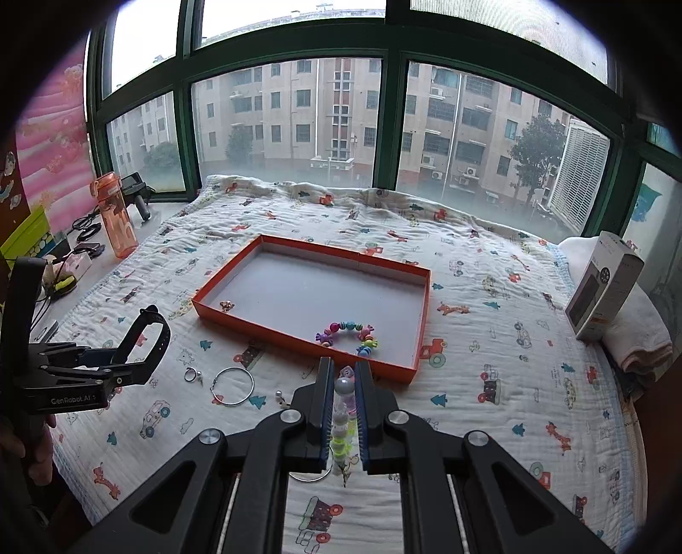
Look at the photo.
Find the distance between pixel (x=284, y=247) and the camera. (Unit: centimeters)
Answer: The depth of pixel (x=284, y=247) is 45 centimeters.
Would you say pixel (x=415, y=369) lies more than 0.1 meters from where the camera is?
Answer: Yes
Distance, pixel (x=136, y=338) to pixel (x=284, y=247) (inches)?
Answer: The vector from pixel (x=136, y=338) to pixel (x=284, y=247) has a length of 12 inches.
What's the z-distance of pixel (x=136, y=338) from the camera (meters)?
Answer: Pixel (x=136, y=338) appears at a camera distance of 0.22 meters.
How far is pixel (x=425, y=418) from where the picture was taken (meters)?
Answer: From the lens, pixel (x=425, y=418) is about 0.24 meters away.
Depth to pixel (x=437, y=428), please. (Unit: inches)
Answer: Pixel (x=437, y=428) appears at a camera distance of 9 inches.
